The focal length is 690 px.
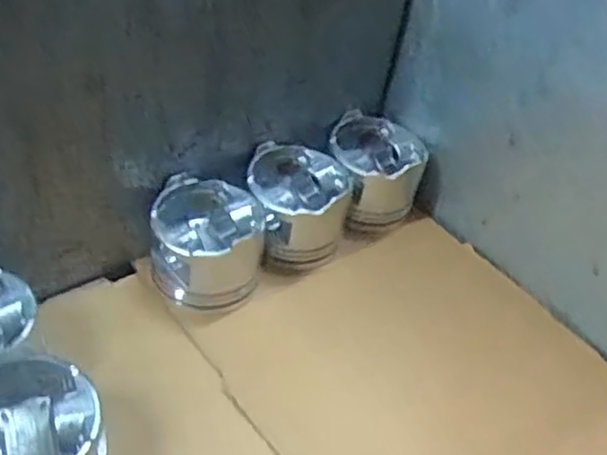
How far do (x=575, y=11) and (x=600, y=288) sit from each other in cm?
25.3

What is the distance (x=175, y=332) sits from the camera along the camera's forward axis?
62.1cm

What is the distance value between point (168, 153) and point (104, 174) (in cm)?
6.3

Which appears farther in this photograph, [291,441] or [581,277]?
[581,277]

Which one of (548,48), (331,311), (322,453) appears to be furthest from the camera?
(331,311)

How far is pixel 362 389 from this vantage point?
0.613 metres

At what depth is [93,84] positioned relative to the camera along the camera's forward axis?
538mm

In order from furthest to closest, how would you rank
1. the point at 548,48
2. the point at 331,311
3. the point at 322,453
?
the point at 331,311
the point at 548,48
the point at 322,453

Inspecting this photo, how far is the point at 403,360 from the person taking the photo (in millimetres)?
649

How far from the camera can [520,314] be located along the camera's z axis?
2.307 ft

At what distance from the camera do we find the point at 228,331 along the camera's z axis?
62.9 cm

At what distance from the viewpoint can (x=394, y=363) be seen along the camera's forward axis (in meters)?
0.644

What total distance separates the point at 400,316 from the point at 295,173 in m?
0.187

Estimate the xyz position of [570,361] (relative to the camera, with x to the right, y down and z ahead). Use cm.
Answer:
(24.9, 12.5, 65.8)

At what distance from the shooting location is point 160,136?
2.031ft

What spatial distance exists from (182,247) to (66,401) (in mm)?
174

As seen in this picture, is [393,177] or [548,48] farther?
[393,177]

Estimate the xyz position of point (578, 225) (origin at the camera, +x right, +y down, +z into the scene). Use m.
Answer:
(0.258, -0.002, 0.661)

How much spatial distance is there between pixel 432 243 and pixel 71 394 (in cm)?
44.1

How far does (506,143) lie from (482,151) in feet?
0.115

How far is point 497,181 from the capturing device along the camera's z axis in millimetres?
725

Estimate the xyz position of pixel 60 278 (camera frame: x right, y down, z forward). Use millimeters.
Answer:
(-226, 48, 628)

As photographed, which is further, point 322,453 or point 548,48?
point 548,48
